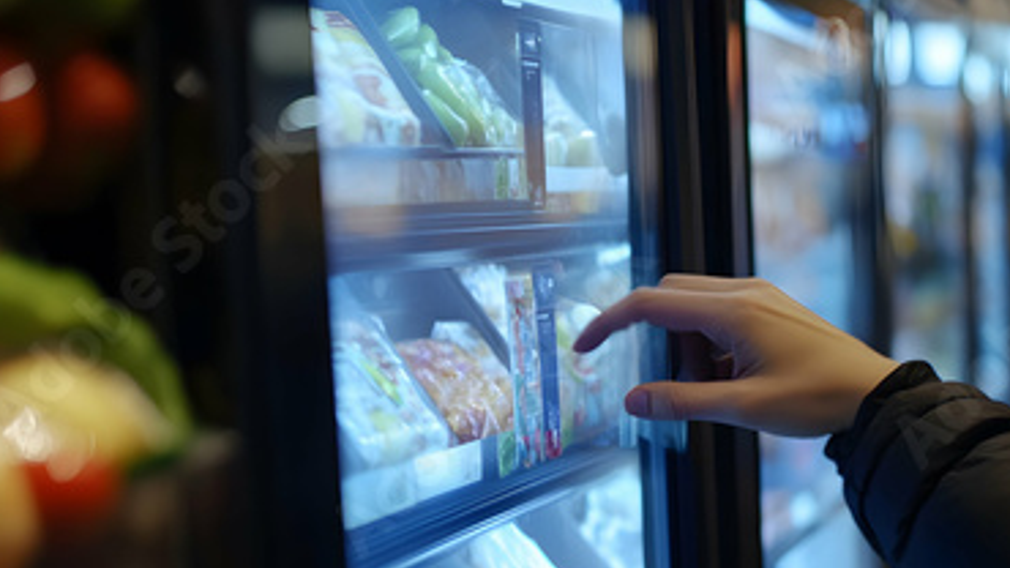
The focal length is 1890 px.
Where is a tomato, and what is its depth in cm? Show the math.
Location: (83, 129)
Edge pixels: (55, 206), (105, 55)
Size in pixels = √((105 - 55)² + (206 - 55)²) = 159 px
Physical size ≈ 7.0 cm
Depth = focal length × physical size / size in pixels = 1890 × 7.0 / 159 = 83.2 cm
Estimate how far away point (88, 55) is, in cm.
83.9
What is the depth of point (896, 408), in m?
1.075
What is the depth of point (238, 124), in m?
0.853
